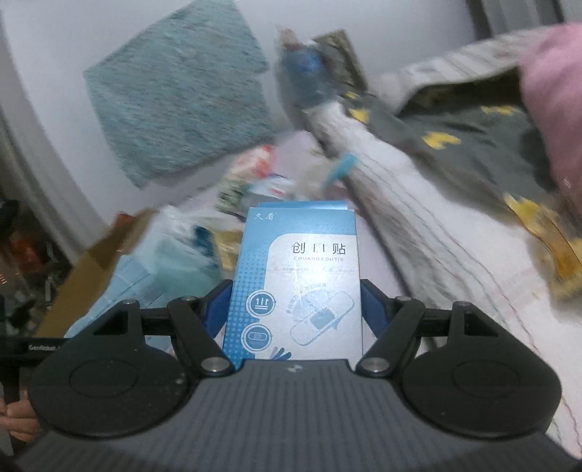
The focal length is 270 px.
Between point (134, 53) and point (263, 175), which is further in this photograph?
point (134, 53)

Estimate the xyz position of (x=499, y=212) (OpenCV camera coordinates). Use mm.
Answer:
(212, -16, 226)

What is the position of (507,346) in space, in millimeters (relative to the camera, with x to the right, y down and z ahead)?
(60, 34, 54)

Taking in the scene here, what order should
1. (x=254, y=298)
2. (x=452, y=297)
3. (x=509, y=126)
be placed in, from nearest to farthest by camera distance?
(x=254, y=298)
(x=452, y=297)
(x=509, y=126)

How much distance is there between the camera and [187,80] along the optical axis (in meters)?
1.542

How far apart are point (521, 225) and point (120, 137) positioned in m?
2.191

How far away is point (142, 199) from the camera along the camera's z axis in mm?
1867

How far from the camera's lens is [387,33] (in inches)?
58.56

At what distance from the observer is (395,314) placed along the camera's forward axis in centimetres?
8.7

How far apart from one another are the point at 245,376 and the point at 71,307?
70.0 cm

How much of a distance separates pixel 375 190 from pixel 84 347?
0.387 m

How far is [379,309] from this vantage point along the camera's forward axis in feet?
0.318

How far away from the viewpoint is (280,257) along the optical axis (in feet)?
0.428

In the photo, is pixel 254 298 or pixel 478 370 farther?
pixel 254 298

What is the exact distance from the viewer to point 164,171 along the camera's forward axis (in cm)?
179.8

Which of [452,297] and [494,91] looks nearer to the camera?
[452,297]

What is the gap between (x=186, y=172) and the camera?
6.007 ft

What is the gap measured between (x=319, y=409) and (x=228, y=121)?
188.8 cm

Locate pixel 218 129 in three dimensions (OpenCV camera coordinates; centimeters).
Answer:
(-52.4, -67.6, 172.8)

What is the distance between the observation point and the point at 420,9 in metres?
1.391

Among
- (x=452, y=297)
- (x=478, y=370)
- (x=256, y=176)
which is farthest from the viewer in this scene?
(x=256, y=176)

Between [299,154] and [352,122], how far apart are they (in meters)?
0.235

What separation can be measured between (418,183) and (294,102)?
1.553 meters
